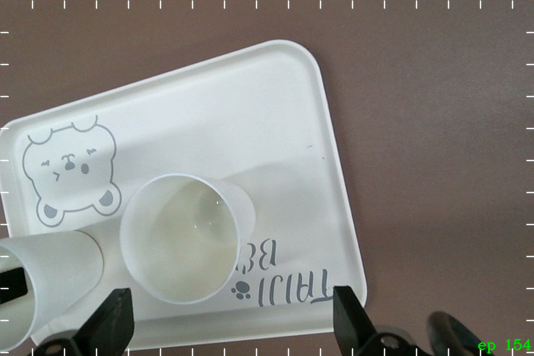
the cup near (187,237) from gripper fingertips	4 inches
